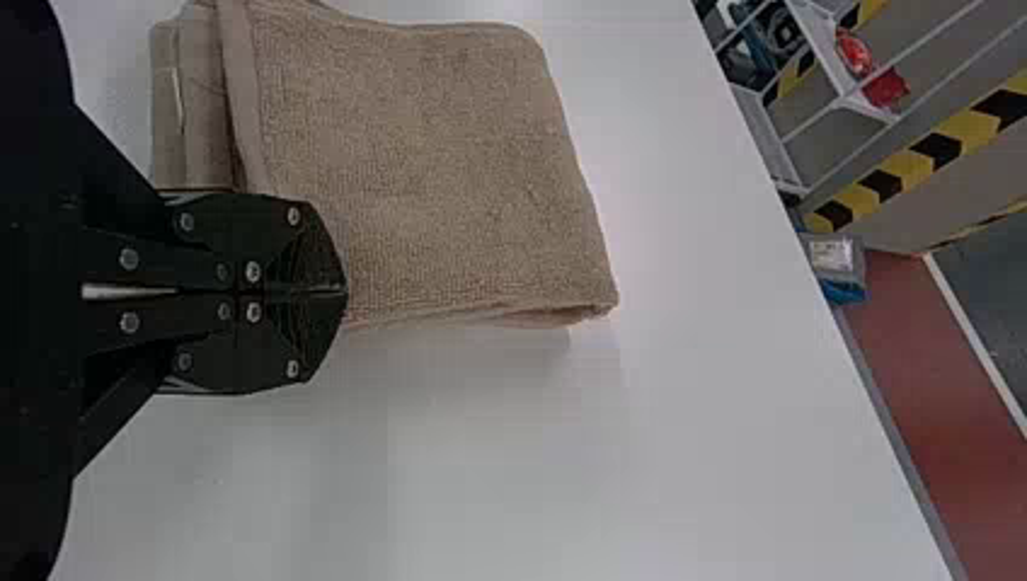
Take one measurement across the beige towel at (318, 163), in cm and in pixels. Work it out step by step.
Physical span ≈ 18.9 cm
Edges: (156, 163), (577, 163)
Apparent span = 577 - 156 = 421 px
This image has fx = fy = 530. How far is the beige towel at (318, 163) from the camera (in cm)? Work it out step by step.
Depth = focal length × physical span / apparent span = 530 × 18.9 / 421 = 23.8 cm
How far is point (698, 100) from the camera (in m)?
0.48
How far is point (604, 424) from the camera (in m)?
0.27
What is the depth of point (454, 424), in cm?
23.5
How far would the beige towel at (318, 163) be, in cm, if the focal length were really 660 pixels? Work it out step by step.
Depth = focal length × physical span / apparent span = 660 × 18.9 / 421 = 29.6 cm
